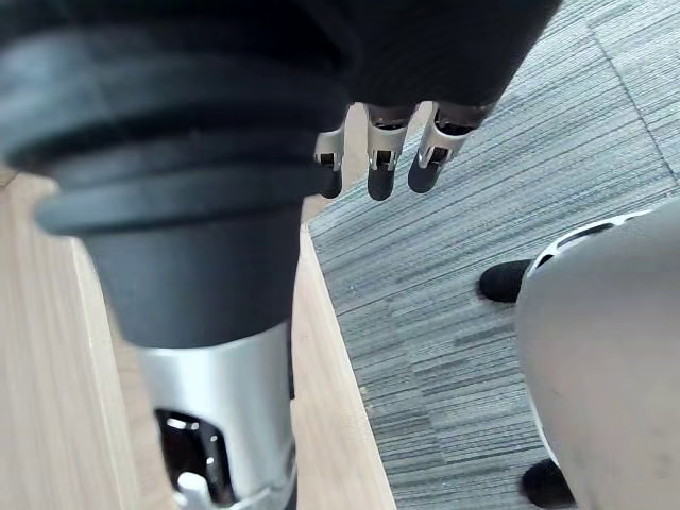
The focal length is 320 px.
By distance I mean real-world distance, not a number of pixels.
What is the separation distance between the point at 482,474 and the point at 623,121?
59.9cm

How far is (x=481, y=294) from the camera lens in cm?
54.7

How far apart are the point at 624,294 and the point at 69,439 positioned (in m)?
0.390

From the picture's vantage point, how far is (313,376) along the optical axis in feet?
1.977

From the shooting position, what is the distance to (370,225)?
644mm

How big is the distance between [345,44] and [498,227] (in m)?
0.572

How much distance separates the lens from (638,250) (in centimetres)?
12.4

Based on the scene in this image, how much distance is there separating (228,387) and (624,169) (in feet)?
2.125

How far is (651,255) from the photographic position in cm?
11.7

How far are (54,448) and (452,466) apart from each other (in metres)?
0.556

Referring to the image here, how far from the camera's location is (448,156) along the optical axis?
5.85 inches

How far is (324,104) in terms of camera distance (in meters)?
0.049

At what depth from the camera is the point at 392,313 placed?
0.612 m

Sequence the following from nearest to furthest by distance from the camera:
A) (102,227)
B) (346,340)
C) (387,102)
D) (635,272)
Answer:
(102,227)
(387,102)
(635,272)
(346,340)

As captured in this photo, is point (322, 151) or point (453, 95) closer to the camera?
point (453, 95)

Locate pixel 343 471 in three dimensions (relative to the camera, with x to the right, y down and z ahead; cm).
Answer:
(2.1, 36.0, 56.5)

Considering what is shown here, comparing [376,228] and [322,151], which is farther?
[376,228]

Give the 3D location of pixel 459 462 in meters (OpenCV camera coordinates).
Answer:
(0.217, 0.331, 0.541)

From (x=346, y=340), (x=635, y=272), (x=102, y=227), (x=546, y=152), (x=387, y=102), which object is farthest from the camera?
(x=346, y=340)

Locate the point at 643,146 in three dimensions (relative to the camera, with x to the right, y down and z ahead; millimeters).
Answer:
(466, -183, 466)

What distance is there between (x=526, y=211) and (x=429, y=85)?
1.820ft

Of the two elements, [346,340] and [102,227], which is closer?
[102,227]

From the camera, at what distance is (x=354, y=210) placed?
66.1 centimetres
